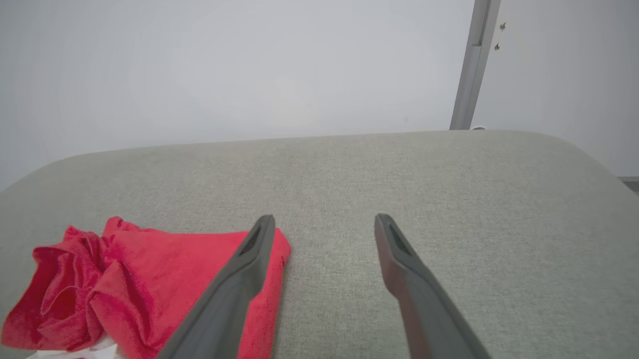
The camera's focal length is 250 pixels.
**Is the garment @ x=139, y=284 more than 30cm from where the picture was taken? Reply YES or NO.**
NO

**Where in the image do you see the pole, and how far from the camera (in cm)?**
x=474, y=64, 52.7cm

